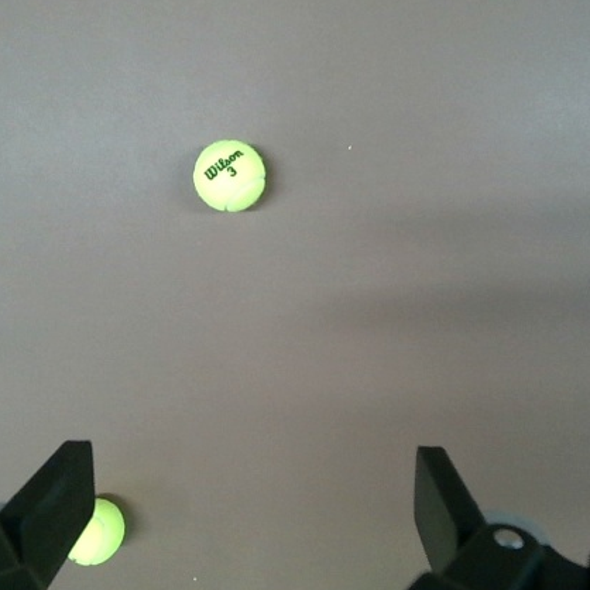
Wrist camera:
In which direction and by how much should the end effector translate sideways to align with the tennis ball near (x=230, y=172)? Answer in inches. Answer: Left 1.7 inches.
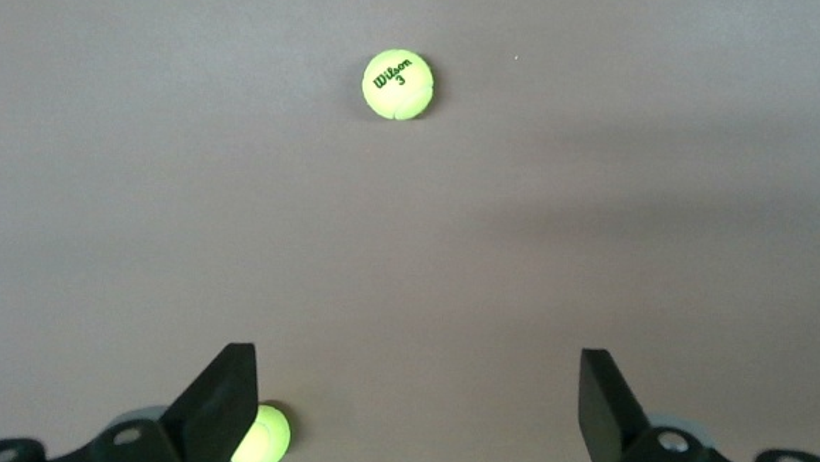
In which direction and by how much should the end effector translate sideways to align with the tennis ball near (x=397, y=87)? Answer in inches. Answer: Left 1.7 inches.
